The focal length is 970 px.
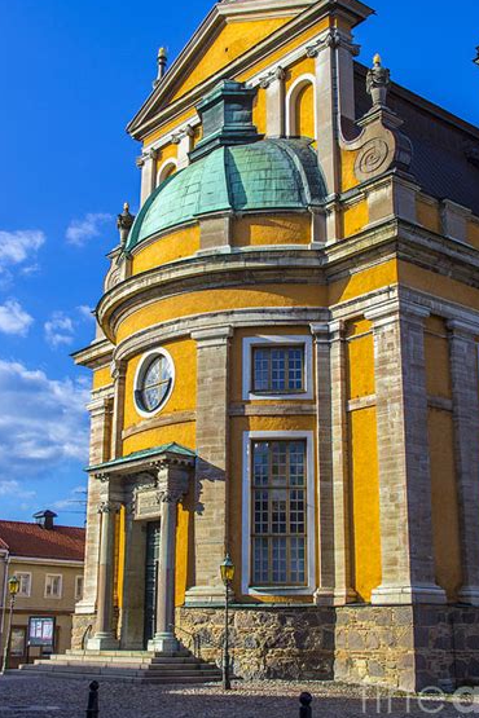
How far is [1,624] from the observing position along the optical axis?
56242 millimetres

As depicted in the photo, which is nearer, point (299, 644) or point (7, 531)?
point (299, 644)

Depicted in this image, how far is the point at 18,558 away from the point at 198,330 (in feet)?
122

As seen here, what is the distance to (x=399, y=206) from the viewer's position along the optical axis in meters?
23.5

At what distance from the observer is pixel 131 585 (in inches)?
1043

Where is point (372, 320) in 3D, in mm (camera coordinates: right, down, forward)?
(3158, -926, 23087)

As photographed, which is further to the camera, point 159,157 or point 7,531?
point 7,531

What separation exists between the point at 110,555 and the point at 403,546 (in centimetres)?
891

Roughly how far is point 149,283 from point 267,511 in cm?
706

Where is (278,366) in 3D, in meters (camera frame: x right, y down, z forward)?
(1.00, 0.19, 24.54)

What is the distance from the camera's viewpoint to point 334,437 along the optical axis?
23.5 metres

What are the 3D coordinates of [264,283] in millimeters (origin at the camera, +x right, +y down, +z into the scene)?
(647, -1926, 24834)

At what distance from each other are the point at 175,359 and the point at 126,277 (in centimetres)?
424

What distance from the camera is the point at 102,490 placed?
87.2 ft

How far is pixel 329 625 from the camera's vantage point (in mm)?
22311

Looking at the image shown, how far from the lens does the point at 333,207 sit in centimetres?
2508

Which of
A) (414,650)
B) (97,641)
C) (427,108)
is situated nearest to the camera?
(414,650)

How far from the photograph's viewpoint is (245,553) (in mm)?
23353

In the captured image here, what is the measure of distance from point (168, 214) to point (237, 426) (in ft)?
23.6

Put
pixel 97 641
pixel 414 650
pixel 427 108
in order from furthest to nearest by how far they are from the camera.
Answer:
pixel 427 108 > pixel 97 641 > pixel 414 650

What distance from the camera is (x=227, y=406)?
24.2 metres

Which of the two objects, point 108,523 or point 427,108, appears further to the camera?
point 427,108

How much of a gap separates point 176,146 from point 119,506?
1373 cm
